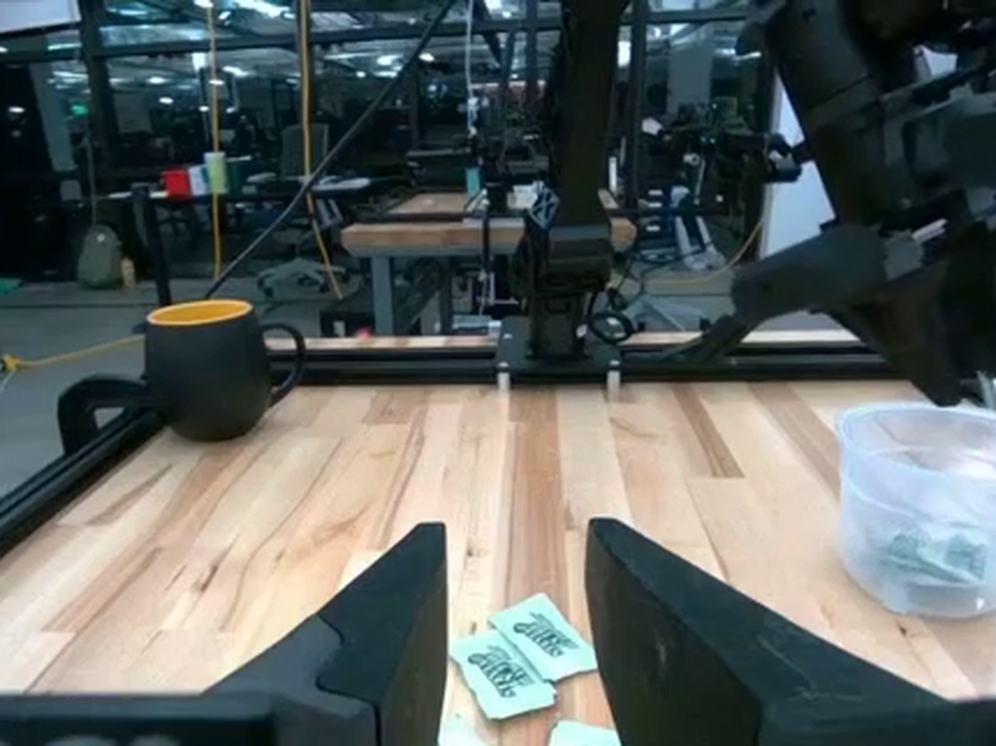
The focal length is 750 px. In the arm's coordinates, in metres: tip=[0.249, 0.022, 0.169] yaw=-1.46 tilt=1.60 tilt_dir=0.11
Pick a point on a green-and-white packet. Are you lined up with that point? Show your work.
Green-and-white packet: pixel (533, 624)
Where the gripper would land if it went straight down: below the image
Gap right in the image ≈ 0.023 m
Gap up in the image ≈ 0.238 m
Image right, in the arm's axes = (cos(yaw), sin(yaw)) = (cos(-1.46), sin(-1.46)) = (0.111, -0.994)
Image up, in the arm's axes = (-sin(yaw), cos(yaw)) = (0.994, 0.111)
Move = gap right × image right + gap up × image up = 0.023 × (0.111, -0.994) + 0.238 × (0.994, 0.111) = (0.239, 0.004) m
Target = tip + move = (0.249, 0.022) + (0.239, 0.004) = (0.488, 0.026) m
Distance to move = √(0.239² + 0.004²) = 0.239 m
Lined up (within 0.02 m)? 0.239 ≥ 0.02, so no
